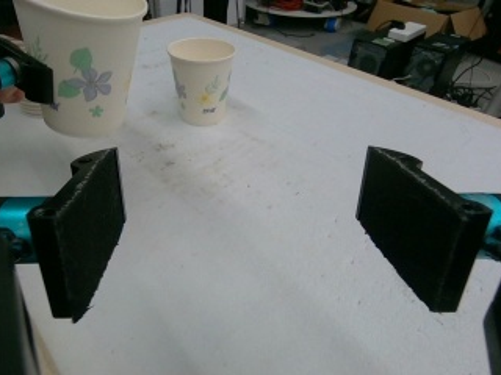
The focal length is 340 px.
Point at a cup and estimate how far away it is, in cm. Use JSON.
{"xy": [209, 66], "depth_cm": 34.5}
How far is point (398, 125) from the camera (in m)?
0.402
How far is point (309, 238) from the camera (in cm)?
27.0
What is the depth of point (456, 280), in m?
0.075
